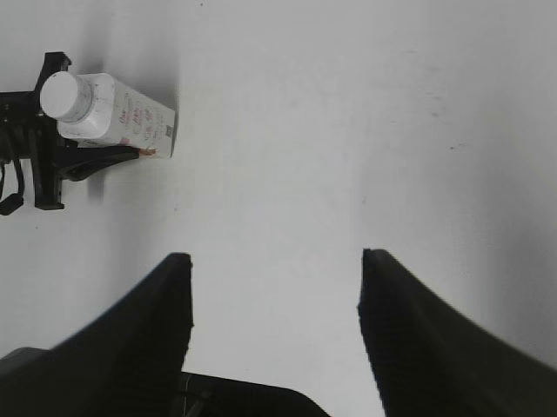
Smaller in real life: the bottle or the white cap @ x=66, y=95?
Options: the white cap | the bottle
the white cap
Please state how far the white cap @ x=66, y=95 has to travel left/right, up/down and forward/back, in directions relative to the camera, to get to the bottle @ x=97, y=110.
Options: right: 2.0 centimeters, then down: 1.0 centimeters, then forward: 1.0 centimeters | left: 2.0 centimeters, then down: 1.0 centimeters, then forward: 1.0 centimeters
right: 2.0 centimeters, then down: 1.0 centimeters, then forward: 1.0 centimeters
